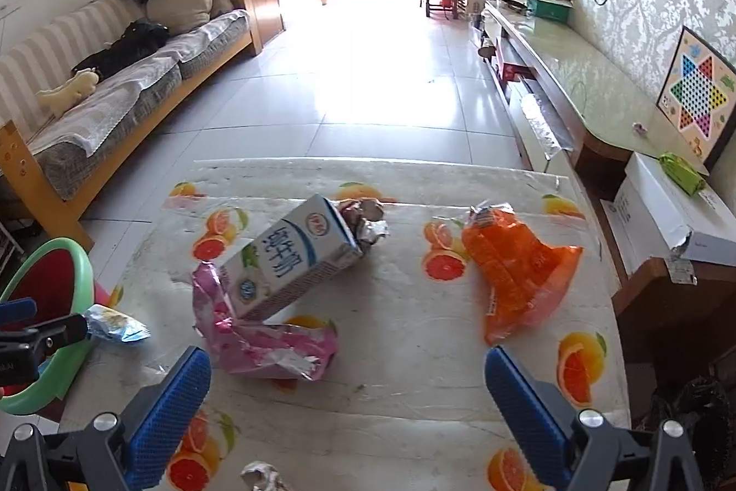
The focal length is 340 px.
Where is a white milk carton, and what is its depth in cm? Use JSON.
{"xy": [290, 254], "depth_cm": 25.3}
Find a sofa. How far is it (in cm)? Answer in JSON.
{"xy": [119, 78], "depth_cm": 111.5}
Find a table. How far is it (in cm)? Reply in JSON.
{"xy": [405, 403], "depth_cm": 23.6}
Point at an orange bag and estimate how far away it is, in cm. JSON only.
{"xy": [510, 265], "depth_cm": 25.5}
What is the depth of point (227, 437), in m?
0.226
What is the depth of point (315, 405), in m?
0.241
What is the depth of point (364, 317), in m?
0.286
